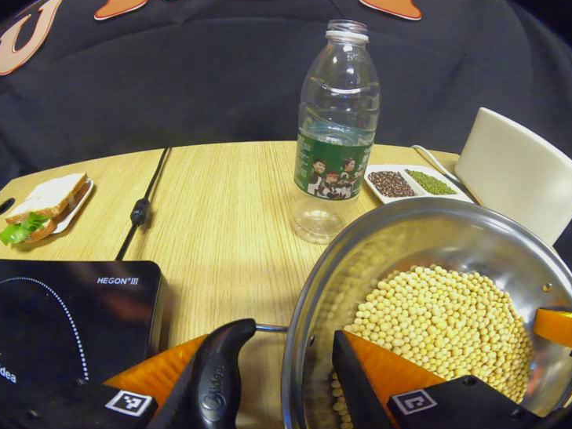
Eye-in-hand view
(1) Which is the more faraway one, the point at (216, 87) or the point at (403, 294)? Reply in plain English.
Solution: The farther one is the point at (216, 87).
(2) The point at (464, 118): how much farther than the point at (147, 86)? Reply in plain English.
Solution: Looks like 0.054 meters.
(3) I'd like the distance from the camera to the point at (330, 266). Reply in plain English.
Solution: Roughly 0.130 meters from the viewpoint.
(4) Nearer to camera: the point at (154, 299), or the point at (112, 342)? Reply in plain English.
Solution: The point at (112, 342) is in front.
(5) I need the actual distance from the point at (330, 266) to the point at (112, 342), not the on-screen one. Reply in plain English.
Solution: It comes to 0.139 meters.
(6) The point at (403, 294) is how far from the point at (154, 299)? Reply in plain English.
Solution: Around 0.185 meters.
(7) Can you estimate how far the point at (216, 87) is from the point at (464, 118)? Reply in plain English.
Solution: It comes to 0.499 meters.
